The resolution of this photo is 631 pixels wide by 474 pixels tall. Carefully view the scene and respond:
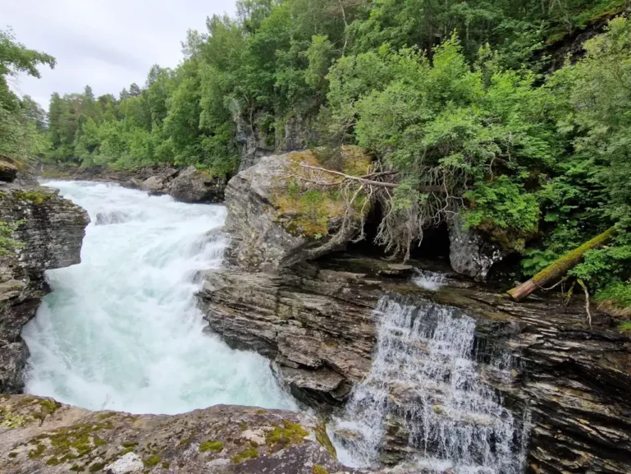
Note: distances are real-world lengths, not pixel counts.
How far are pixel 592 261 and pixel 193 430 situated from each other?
29.3ft

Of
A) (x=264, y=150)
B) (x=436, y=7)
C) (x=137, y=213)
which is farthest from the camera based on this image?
(x=264, y=150)

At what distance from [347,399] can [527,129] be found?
8952mm

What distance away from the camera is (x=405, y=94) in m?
9.14

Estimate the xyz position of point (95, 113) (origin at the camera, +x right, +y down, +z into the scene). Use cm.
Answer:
(-4454, -2483, 5852)

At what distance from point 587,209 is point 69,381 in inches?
554

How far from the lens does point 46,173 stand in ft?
142

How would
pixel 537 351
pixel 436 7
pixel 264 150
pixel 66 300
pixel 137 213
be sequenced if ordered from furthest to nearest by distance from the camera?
pixel 264 150, pixel 137 213, pixel 436 7, pixel 66 300, pixel 537 351

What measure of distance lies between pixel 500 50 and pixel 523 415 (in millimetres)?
13706

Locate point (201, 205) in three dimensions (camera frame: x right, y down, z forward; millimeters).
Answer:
(-8737, -2367, 22514)

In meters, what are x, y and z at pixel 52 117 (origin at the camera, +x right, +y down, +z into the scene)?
(-52.67, -23.79, 57.48)

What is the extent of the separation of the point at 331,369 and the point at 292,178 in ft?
19.7

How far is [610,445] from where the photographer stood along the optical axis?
5.93 meters

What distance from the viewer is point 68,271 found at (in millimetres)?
11032

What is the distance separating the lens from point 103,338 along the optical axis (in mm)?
9065

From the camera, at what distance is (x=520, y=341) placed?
22.7 ft

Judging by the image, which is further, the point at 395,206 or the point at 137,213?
the point at 137,213

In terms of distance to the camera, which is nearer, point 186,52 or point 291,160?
point 291,160

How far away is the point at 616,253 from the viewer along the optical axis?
7013 mm

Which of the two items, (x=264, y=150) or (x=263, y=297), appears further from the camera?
(x=264, y=150)

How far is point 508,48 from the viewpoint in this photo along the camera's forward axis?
12.7 m

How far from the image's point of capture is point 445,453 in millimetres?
6737

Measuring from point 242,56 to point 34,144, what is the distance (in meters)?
15.4
